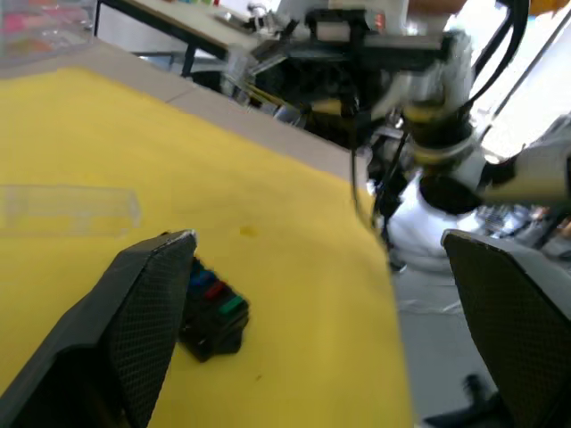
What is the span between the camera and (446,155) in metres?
0.350

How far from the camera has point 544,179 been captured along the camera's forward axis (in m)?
0.318

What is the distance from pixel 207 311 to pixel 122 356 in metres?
0.169

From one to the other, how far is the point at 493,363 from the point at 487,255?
2.4cm

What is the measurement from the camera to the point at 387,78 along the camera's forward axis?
0.687 feet

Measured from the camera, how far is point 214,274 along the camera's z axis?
0.246 metres

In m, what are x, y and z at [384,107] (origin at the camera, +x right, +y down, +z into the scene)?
(0.065, -0.068, 0.226)

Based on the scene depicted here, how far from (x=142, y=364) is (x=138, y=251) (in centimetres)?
2.3

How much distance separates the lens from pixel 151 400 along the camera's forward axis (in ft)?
0.232

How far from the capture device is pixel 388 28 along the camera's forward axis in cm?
19.5

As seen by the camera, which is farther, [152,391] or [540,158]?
[540,158]

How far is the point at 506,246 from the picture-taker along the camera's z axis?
78 mm

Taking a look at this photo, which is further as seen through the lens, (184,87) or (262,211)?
(184,87)

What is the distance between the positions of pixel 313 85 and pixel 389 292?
251mm

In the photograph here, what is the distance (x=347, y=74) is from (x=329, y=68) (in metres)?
0.010

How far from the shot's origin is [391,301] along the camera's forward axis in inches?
14.02

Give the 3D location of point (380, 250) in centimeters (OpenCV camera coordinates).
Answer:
(11.9, 4.6, 43.3)

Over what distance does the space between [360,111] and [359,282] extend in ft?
0.671

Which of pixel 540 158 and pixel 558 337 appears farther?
pixel 540 158

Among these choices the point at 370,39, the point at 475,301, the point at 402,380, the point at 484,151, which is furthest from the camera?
the point at 484,151

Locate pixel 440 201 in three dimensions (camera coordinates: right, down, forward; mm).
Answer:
(179, -13, 399)

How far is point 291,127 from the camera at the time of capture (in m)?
0.746

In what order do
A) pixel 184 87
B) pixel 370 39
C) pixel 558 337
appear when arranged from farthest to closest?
pixel 184 87 → pixel 370 39 → pixel 558 337
